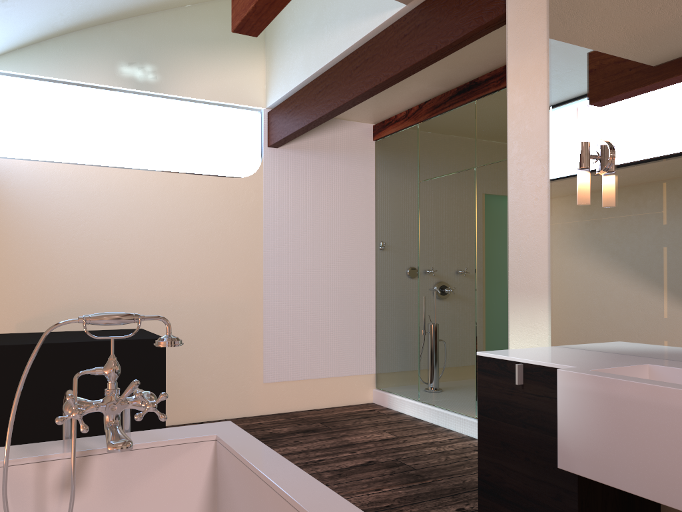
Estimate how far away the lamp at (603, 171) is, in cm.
199.0
